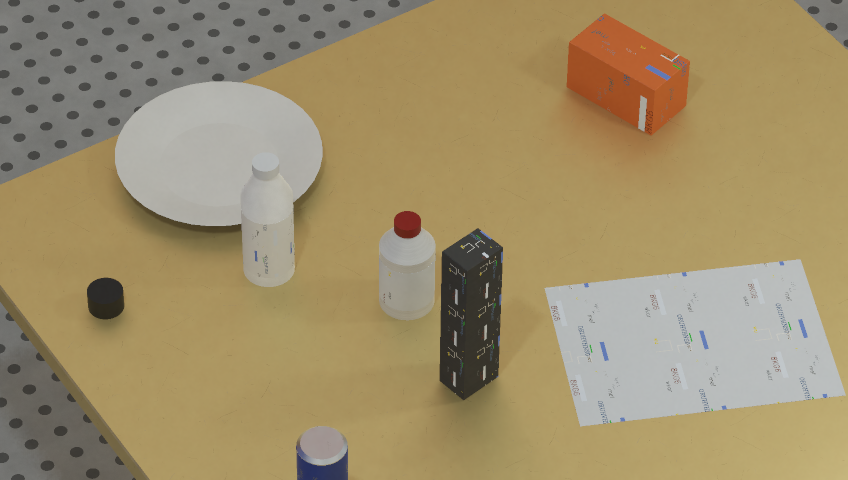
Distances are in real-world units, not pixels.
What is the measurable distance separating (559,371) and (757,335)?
229mm

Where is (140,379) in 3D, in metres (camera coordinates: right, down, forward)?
(-0.312, 0.153, 3.725)

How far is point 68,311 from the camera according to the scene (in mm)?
3795

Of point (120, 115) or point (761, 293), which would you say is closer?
point (761, 293)

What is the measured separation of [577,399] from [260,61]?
4.829 feet

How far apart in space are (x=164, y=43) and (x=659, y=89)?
1.308 m

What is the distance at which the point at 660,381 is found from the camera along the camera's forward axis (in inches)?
146.82

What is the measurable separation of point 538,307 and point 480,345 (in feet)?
0.526

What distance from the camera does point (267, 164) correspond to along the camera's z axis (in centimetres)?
372.1

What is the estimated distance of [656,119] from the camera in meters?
3.990

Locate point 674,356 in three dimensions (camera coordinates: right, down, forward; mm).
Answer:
(278, 129, 3756)

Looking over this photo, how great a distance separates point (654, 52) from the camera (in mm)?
3994

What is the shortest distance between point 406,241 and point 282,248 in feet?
0.504

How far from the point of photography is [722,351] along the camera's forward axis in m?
3.761

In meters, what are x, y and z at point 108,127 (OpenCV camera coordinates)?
(-0.461, -0.164, 4.950)

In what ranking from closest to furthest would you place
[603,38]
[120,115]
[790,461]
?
[790,461] < [603,38] < [120,115]

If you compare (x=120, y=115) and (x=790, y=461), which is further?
(x=120, y=115)

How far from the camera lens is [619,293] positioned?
3.822m

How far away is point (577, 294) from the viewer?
12.534 feet

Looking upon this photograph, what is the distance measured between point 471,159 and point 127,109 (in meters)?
1.124

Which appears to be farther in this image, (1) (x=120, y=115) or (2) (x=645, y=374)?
(1) (x=120, y=115)

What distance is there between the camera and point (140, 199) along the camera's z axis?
388.7 cm

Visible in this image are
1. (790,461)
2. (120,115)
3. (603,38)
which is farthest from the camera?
(120,115)
